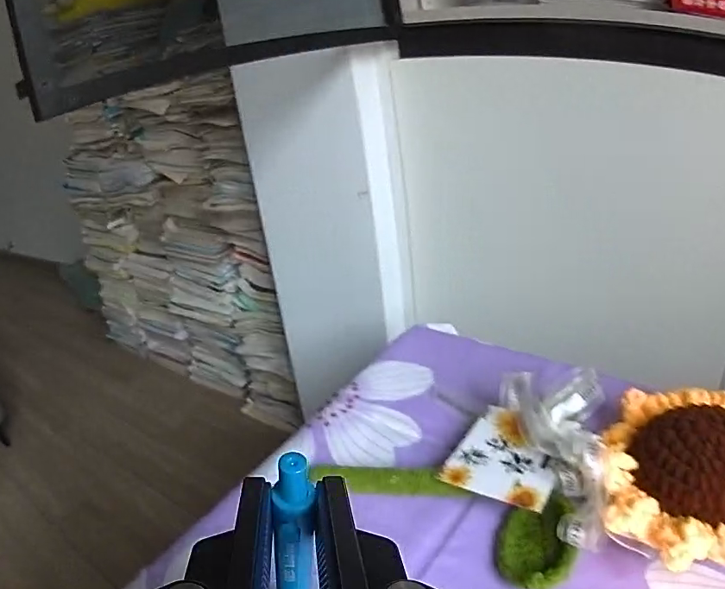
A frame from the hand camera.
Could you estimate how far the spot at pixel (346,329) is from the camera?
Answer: The spot at pixel (346,329) is at a depth of 916 mm.
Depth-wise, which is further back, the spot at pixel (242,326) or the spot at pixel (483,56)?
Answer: Given the spot at pixel (242,326) and the spot at pixel (483,56), the farther one from the lens is the spot at pixel (242,326).
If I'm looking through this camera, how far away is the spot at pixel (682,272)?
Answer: The distance from the camera to the spot at pixel (682,272) is 613 mm.
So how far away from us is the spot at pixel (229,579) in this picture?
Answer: The camera is separated from the spot at pixel (229,579) by 78 mm.
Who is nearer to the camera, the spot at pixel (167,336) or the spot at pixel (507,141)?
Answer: Checking the spot at pixel (167,336) against the spot at pixel (507,141), the one with less depth is the spot at pixel (507,141).
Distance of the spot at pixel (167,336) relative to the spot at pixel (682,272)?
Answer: The 3D distance between the spot at pixel (682,272) and the spot at pixel (167,336) comes to 1307 mm.
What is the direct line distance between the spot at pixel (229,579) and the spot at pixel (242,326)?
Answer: Straight-line distance, the spot at pixel (229,579) to the spot at pixel (242,326): 1168 mm.
